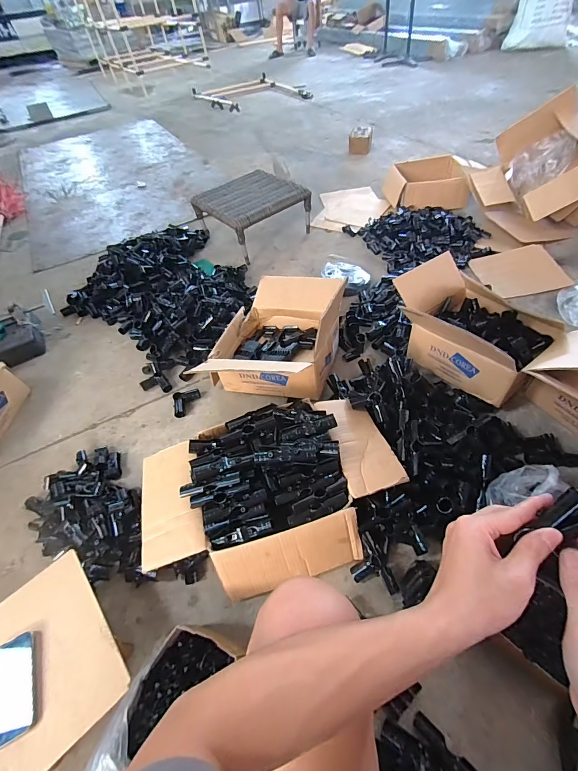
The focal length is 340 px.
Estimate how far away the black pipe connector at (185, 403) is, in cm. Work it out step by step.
Opposite edges: (184, 391), (184, 417)
Real size: about 8.3 cm
Size in pixels = 417 - 391 = 26 px
Depth = focal length * real size / size in pixels = 340 * 8.3 / 26 = 108.5 cm
